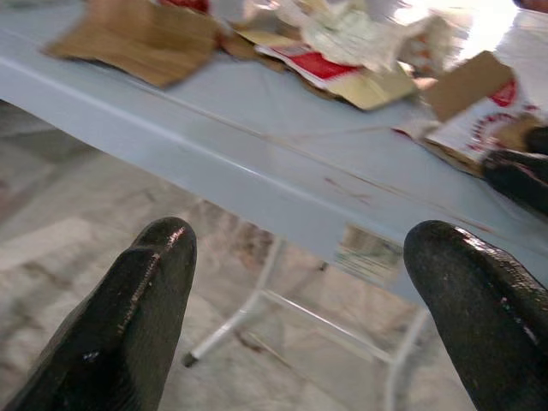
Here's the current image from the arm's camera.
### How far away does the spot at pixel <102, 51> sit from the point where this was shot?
Its depth is about 265 mm.

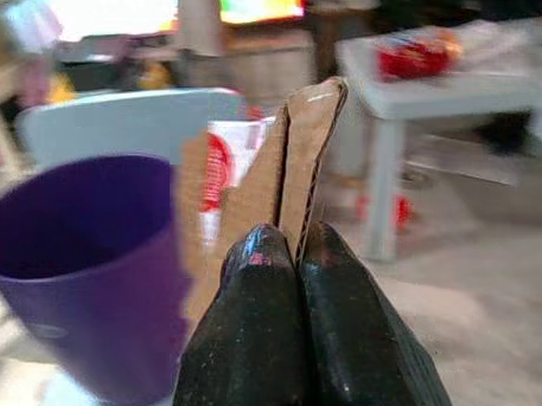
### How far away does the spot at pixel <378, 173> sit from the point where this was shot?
Its depth is about 1141 mm.

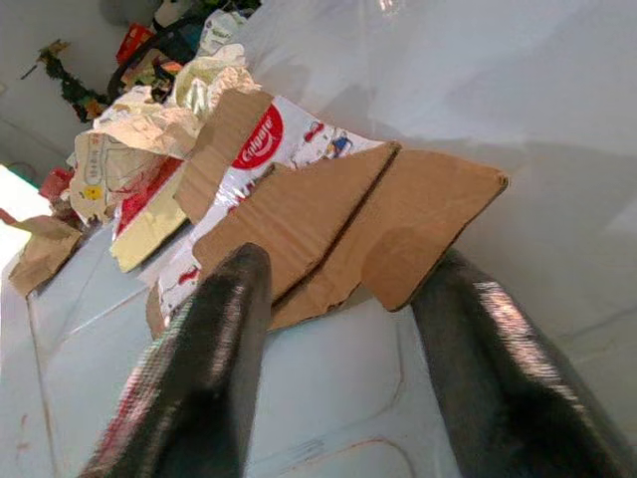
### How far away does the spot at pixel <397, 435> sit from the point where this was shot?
Its depth is about 85 mm.

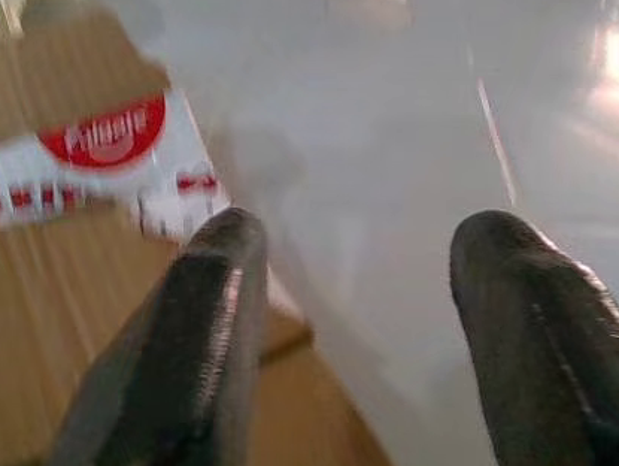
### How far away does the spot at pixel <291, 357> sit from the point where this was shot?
Its depth is about 128 mm.

